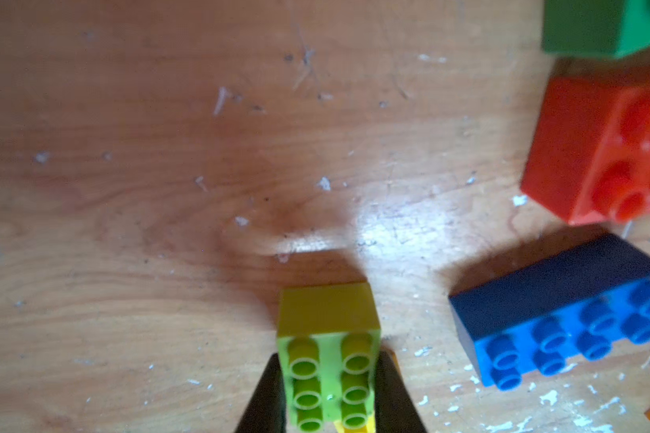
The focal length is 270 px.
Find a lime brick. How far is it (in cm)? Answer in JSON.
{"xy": [329, 327], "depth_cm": 8.3}
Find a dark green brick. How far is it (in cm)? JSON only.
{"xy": [602, 20], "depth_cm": 5.2}
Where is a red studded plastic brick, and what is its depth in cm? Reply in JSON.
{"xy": [618, 164], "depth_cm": 6.2}
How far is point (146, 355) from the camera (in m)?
0.103
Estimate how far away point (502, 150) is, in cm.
7.8
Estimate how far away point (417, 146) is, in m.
0.074
